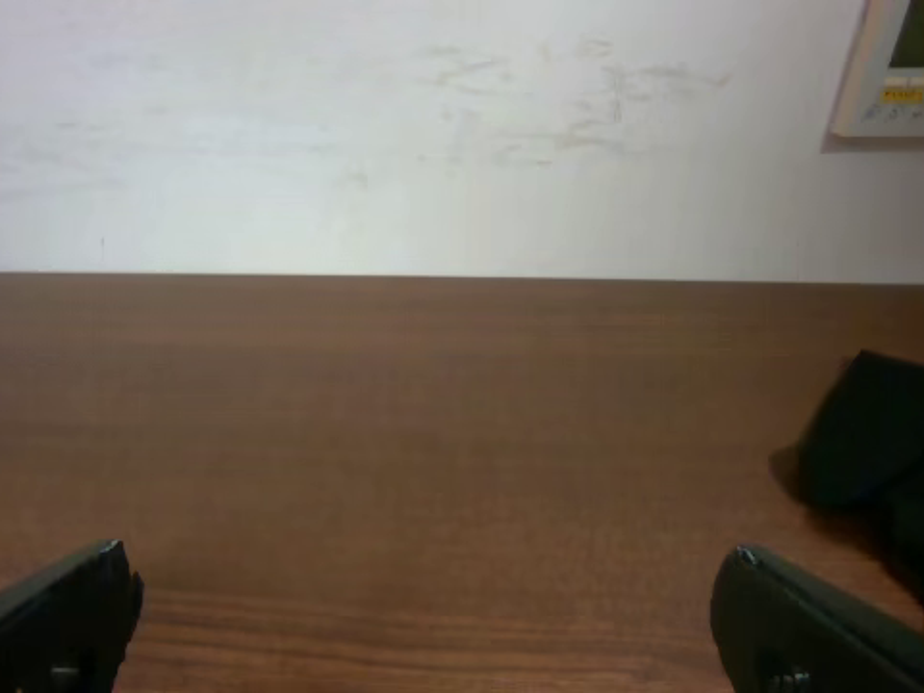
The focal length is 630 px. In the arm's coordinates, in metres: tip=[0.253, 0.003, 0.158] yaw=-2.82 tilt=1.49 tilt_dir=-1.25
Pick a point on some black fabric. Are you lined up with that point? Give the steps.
Black fabric: at (923, 443)
Where the gripper would land if it went straight down: below the picture
Offset right in the picture ≈ 0.299 m
Offset up in the picture ≈ 0.236 m
Picture right, in the arm's axes = (cos(yaw), sin(yaw)) = (cos(-2.82), sin(-2.82)) = (-0.949, -0.316)
Picture up, in the arm's axes = (-sin(yaw), cos(yaw)) = (0.316, -0.949)
Move = offset right × picture right + offset up × picture up = 0.299 × (-0.949, -0.316) + 0.236 × (0.316, -0.949) = (-0.209, -0.318) m
Target = tip + move = (0.253, 0.003) + (-0.209, -0.318) = (0.044, -0.315) m
Distance to move = √((-0.209)² + (-0.318)²) = 0.381 m
Lined up (within 0.02 m)? 0.381 ≥ 0.02, so no
